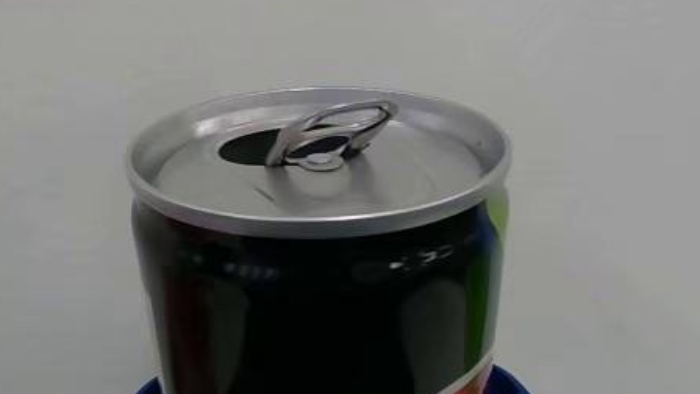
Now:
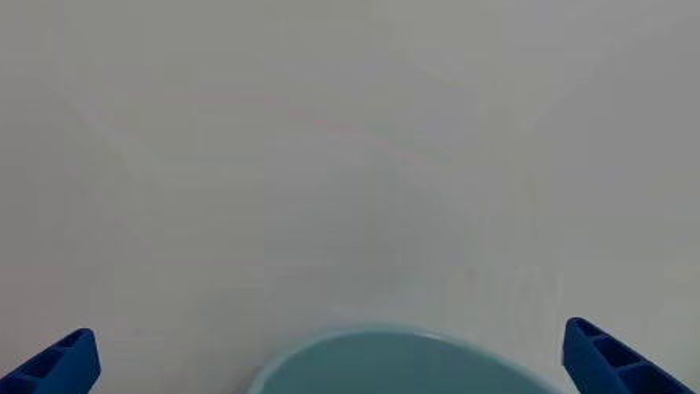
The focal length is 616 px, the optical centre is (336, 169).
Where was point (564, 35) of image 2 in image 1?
[507, 50]
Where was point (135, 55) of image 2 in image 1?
out of view
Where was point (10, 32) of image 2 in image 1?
out of view
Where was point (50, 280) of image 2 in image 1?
out of view
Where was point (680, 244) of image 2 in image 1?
out of view
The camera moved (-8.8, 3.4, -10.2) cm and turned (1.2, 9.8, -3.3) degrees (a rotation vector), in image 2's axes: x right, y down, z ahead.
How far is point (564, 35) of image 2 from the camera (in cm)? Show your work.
Match in image 1: (507, 50)
Lens distortion: small
Corrected for the turn = (507, 50) rotated by (-1.2, -9.8, 3.3) degrees = (403, 74)
Shift in x = 403 - 564 = -161 px
Pixels from centre = 403 - 336 = 67 px
Depth = (focal length * move right - pixels from centre * move ahead) / shift = (616 * (-8.8) - 67 * (-10.2)) / (-161) = (-5420.8 - (-683.4)) / (-161) = -4737.4 / (-161) = 29.4 cm
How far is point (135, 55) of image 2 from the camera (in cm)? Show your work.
Match in image 1: out of view, so can't triangulate
Depth by eye ~ 23.3 cm
